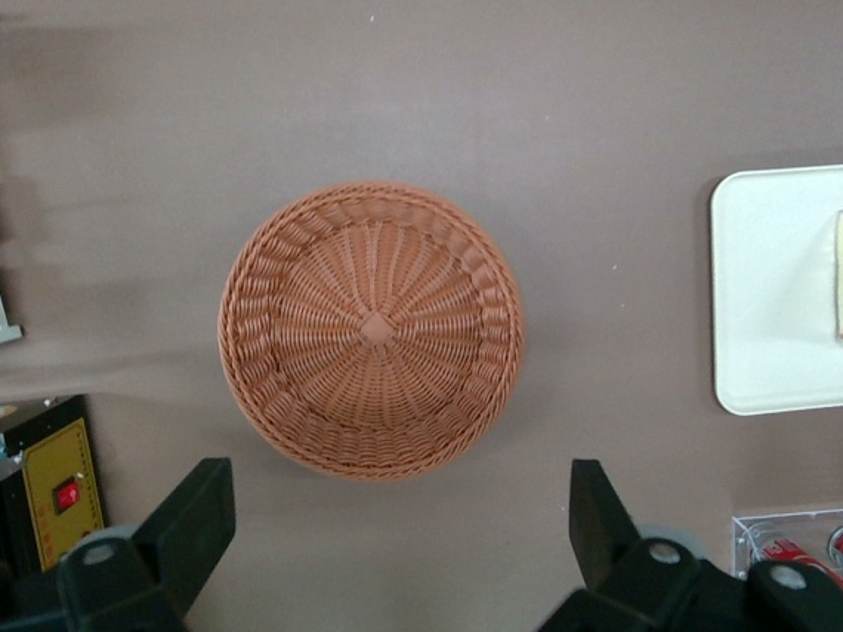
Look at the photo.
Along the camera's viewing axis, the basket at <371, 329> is twenty-three inches out.
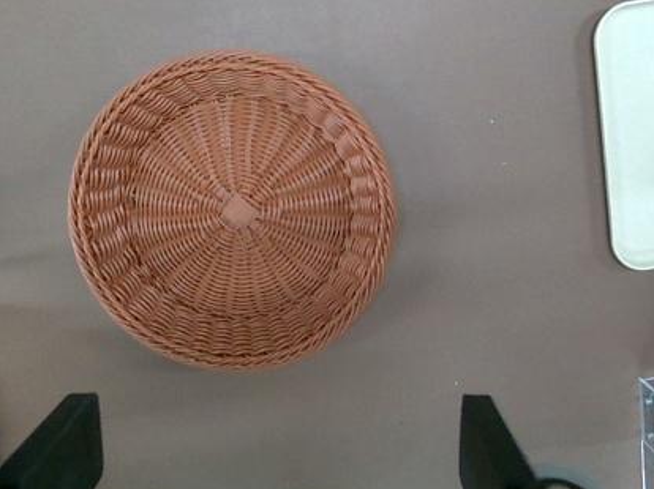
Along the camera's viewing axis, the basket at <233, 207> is twenty-three inches out.
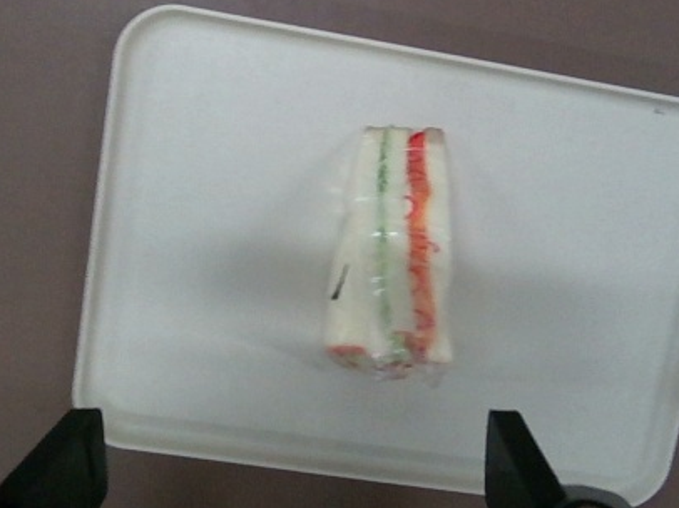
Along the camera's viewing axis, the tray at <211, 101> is fifteen inches out.
